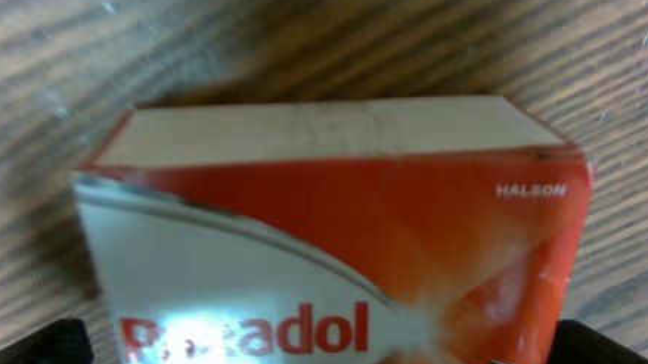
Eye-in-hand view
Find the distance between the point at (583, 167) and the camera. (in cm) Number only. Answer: 6.5
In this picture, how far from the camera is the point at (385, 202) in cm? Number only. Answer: 6.6
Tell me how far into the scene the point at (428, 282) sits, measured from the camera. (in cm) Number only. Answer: 7.1
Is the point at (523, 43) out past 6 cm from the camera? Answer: yes
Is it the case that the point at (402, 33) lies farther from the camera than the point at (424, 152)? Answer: yes
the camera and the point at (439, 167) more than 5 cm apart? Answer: yes
